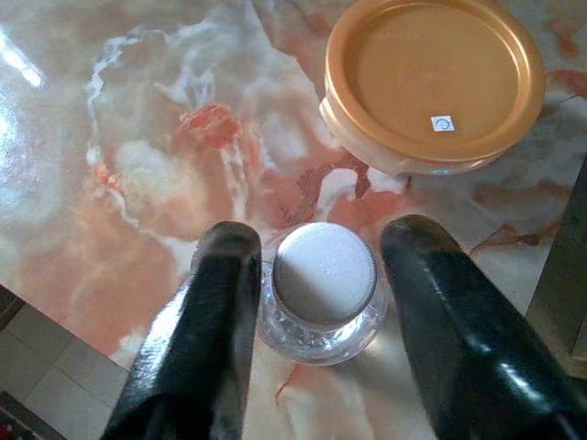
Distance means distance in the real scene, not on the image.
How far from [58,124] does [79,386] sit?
2.790 ft

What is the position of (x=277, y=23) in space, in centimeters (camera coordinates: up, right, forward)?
(14.9, -1.1, 28.5)

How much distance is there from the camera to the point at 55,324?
0.22 metres

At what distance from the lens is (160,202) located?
244 millimetres

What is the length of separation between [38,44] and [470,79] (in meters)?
0.31

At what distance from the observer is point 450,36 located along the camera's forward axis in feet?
0.72

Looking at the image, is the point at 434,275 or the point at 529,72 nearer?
the point at 434,275

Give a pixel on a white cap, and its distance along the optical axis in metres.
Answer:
(326, 273), 0.099 metres

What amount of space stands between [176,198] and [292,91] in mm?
111

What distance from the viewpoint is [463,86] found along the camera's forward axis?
208mm

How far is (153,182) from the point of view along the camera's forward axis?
0.25 m

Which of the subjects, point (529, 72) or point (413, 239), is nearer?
point (413, 239)

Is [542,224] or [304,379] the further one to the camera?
[542,224]

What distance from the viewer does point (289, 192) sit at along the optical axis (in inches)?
9.58

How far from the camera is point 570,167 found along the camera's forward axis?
0.813 ft

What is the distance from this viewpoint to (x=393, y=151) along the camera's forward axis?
189 millimetres

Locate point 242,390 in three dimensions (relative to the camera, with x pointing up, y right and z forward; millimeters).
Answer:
(-36, -10, 78)

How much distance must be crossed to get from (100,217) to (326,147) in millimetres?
155
